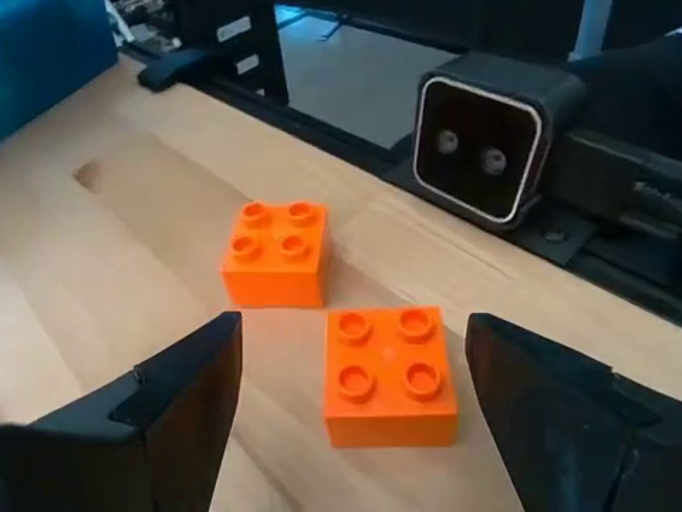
depth of the spot at pixel 222,393 ... 3.5 in
depth of the spot at pixel 422,198 ... 7.5 in
depth of the spot at pixel 149,305 ... 6.4 in
depth of the spot at pixel 341,317 ... 4.9 in
depth of the spot at pixel 260,327 ... 6.0 in
depth of the spot at pixel 272,161 ... 8.6 in
line length the spot at pixel 422,198 to the spot at pixel 222,393 ... 5.0 in
the spot at pixel 183,182 camera distance ... 8.4 in
